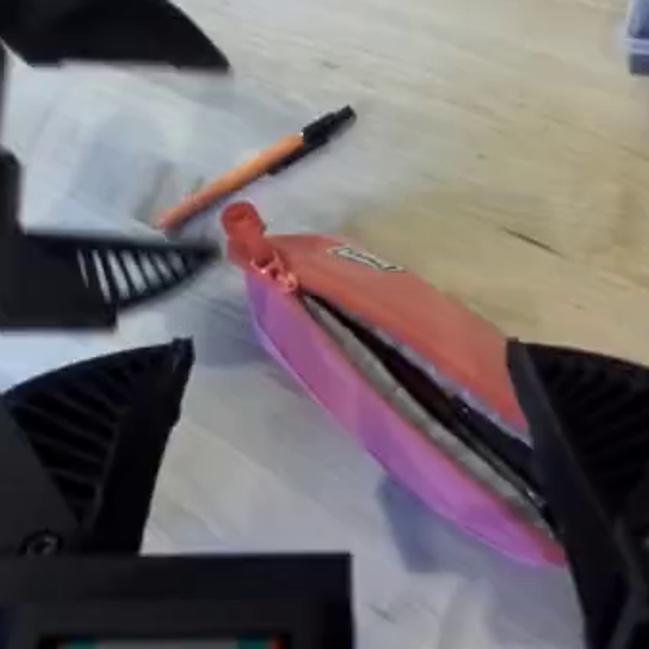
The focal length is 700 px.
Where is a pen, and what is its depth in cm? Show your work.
Pixel: (292, 148)
Edge pixels: (160, 229), (353, 112)
Size in the image = √((353 − 160)² + (229 − 112)²) = 226 px
True size ≈ 14.8 cm
Depth = focal length × true size / size in the image = 700 × 14.8 / 226 = 45.8 cm
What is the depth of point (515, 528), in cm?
28.7
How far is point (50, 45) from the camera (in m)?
0.320
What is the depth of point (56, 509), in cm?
11.4
